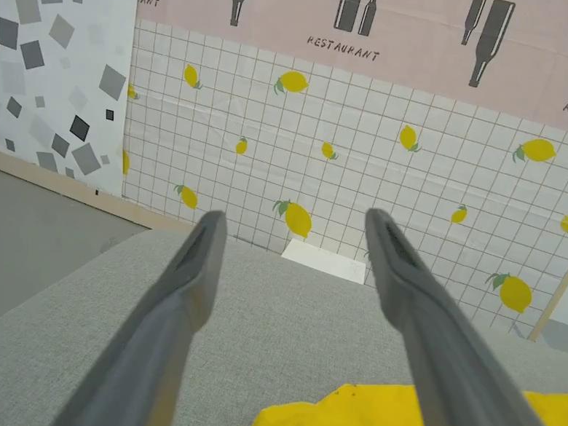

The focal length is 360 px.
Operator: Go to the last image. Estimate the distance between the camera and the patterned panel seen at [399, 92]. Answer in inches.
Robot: 32.6 inches.
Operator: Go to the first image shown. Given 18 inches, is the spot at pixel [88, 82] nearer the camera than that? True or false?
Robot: False.
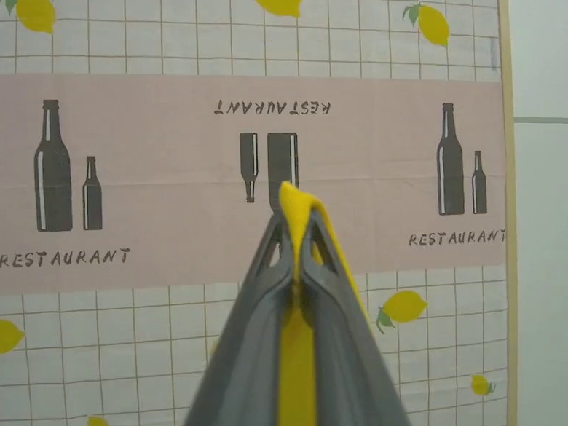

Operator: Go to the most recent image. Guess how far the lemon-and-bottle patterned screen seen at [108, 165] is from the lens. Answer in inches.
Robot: 19.2 inches.
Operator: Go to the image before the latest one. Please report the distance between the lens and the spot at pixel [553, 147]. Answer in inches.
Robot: 30.8 inches.
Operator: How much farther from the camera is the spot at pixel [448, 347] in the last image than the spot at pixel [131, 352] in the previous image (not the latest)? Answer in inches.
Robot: 20.0 inches.
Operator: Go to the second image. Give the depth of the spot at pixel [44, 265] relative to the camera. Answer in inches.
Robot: 18.9 inches.
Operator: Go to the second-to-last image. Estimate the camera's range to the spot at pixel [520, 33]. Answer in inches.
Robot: 28.7 inches.
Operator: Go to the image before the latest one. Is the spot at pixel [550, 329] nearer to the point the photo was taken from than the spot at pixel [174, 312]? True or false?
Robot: False.
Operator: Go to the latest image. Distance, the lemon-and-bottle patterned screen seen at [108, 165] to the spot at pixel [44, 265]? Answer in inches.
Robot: 6.4 inches.
